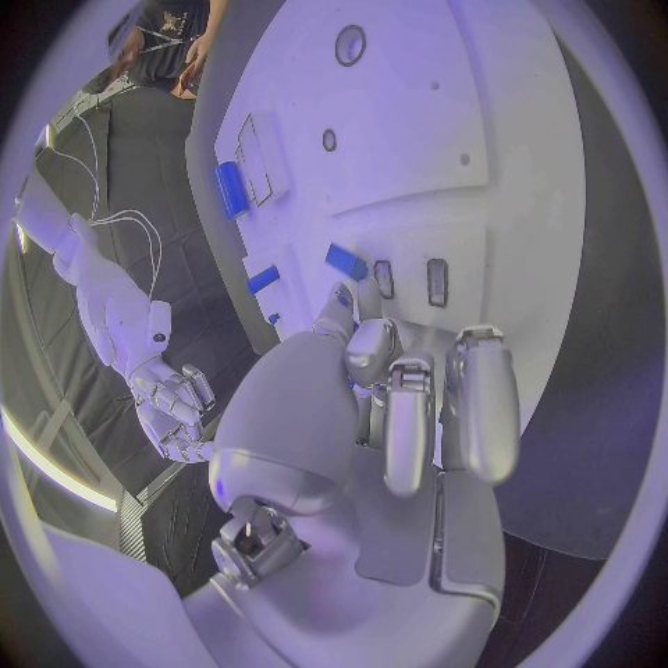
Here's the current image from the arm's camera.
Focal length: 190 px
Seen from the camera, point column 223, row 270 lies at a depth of 51 cm.
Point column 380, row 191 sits 10 cm from the camera.
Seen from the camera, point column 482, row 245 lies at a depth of 7 cm.
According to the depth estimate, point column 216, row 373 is 100 cm from the camera.
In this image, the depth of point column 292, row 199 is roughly 16 cm.
